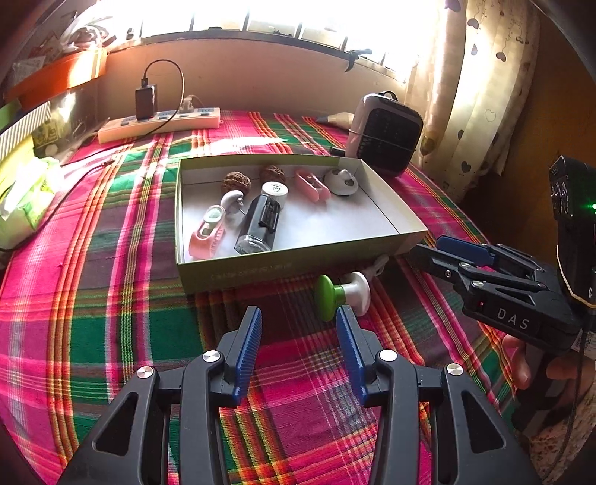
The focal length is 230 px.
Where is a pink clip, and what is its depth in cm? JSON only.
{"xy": [307, 182], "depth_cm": 25.2}
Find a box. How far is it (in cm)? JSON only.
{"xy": [367, 224], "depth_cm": 25.5}
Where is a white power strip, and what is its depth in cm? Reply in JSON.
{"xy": [203, 118], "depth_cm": 34.2}
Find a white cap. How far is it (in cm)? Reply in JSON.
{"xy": [276, 191], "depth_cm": 22.5}
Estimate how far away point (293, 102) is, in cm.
53.5
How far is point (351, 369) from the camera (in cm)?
8.2
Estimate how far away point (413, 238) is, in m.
0.218
